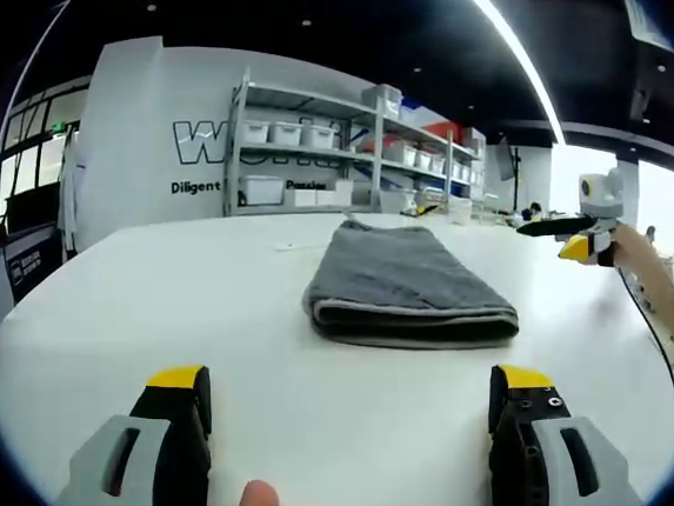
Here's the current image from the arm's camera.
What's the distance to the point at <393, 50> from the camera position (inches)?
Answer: 88.4
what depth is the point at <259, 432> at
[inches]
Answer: 3.6
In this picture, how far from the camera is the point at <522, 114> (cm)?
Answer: 333.7
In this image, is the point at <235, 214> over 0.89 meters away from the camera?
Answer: yes
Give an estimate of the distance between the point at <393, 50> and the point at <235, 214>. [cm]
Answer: 265.1
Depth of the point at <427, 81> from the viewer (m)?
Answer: 2.943
